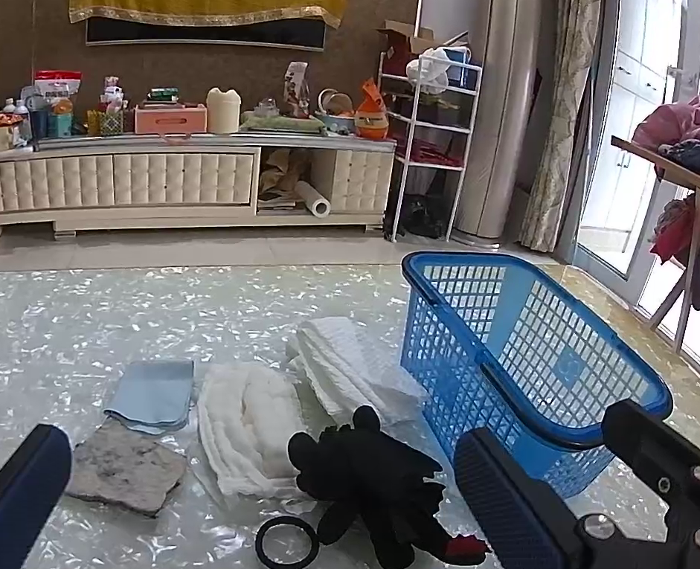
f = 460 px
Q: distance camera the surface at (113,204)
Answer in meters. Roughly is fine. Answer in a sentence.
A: The camera is separated from the surface at (113,204) by 1.53 m.
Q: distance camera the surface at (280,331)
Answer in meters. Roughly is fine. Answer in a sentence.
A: The camera is separated from the surface at (280,331) by 0.53 m.
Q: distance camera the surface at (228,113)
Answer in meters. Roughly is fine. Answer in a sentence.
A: The camera is separated from the surface at (228,113) by 1.53 m.
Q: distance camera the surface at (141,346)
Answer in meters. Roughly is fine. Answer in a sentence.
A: The camera is separated from the surface at (141,346) by 0.45 m.
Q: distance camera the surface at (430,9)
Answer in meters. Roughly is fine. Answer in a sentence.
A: The camera is separated from the surface at (430,9) by 1.90 m.
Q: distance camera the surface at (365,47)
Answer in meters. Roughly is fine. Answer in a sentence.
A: The camera is separated from the surface at (365,47) by 1.89 m.
